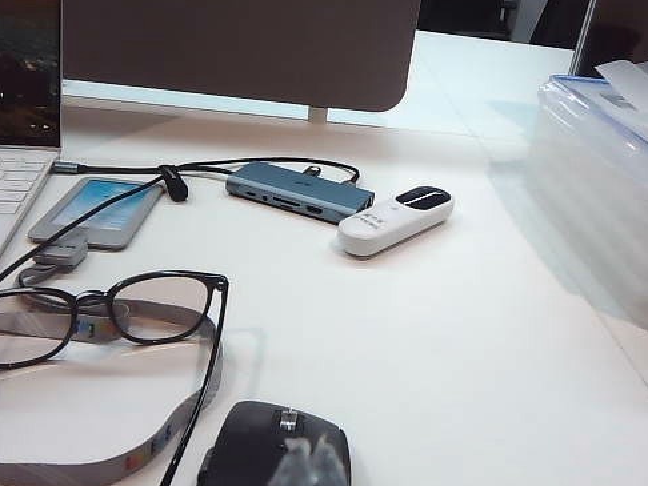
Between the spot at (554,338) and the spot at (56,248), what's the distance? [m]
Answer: 0.333
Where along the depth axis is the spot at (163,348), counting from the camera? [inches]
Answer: 14.0
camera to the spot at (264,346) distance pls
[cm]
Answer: 36.2
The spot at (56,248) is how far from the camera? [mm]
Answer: 413
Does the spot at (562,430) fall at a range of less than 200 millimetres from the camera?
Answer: Nope
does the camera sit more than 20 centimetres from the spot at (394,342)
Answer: Yep
